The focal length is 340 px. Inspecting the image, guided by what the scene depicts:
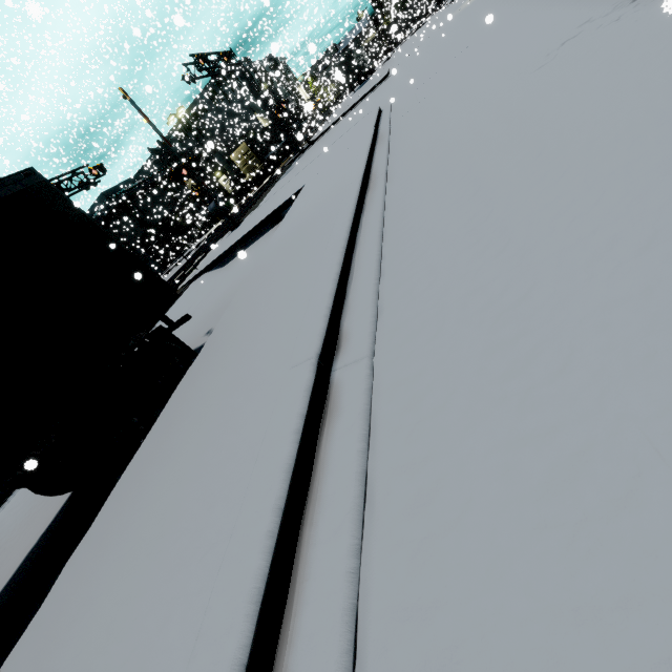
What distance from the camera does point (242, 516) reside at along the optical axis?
6.59 feet

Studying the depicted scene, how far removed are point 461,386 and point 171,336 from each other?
5704mm

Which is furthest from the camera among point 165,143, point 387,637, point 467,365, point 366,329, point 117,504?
point 165,143

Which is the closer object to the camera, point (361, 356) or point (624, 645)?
point (624, 645)

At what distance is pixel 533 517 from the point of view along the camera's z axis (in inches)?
53.3

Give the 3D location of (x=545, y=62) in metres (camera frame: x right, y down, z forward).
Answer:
(3.14, -4.10, 5.04)

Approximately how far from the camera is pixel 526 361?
1859 millimetres

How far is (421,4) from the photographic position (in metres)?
74.1

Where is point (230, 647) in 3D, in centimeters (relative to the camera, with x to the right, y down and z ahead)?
(-47, 138, 149)

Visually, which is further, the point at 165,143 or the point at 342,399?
the point at 165,143

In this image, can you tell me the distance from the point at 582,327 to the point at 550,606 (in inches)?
50.7

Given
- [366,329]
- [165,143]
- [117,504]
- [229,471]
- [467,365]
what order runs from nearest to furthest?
[467,365] < [229,471] < [366,329] < [117,504] < [165,143]

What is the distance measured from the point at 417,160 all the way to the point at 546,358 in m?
5.16

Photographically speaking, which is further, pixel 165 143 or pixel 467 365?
pixel 165 143

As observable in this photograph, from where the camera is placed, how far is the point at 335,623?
1.48 meters

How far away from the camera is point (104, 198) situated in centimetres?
3953

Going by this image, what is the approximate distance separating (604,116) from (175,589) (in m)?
4.95

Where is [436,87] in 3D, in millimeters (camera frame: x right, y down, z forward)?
(2863, -7090, 9594)

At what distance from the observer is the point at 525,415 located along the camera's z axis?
1655 mm

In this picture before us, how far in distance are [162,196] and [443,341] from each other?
55855mm

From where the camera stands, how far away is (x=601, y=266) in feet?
6.43

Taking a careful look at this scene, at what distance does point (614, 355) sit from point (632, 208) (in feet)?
3.79

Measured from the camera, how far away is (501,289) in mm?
2367
